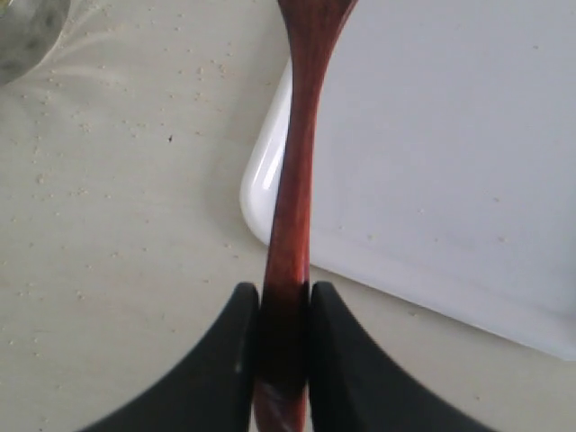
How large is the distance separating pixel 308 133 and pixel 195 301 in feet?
0.512

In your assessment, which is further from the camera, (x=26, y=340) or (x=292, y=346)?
(x=26, y=340)

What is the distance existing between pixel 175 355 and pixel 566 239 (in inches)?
8.08

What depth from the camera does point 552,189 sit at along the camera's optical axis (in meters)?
0.223

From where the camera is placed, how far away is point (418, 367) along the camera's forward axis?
0.709 ft

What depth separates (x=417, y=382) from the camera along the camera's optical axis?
7.5cm

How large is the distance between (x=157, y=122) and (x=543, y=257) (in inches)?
8.71

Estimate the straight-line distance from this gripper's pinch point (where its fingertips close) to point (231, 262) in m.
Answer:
0.126

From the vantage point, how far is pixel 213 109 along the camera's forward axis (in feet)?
0.865

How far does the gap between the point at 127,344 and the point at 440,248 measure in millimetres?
174

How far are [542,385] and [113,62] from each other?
11.57 inches

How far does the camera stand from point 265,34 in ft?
0.880

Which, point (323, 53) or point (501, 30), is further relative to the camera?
point (501, 30)

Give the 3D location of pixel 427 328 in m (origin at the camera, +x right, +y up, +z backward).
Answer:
(0.069, -0.064, -0.219)

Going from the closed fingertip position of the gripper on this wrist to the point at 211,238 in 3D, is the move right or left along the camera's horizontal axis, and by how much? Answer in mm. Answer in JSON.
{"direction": "left", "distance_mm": 41}

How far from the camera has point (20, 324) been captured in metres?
0.255

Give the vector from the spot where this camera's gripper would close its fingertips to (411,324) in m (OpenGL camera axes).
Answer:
(0.063, -0.031, -0.100)

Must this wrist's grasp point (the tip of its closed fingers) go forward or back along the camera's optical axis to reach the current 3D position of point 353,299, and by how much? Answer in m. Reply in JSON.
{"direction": "forward", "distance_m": 0.108}

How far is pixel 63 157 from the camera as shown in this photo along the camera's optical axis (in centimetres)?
27.3

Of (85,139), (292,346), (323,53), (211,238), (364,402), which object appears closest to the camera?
(364,402)

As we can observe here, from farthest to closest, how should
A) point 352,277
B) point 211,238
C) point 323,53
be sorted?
point 211,238
point 352,277
point 323,53

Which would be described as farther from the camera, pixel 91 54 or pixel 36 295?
pixel 91 54

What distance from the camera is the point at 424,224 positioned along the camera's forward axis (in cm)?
23.0

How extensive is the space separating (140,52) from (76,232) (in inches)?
4.61

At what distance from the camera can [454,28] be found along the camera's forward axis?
0.249 metres

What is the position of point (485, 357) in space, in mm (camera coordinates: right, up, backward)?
(95, -76, -212)

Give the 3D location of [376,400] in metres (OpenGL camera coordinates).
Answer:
(0.014, -0.031, -0.068)
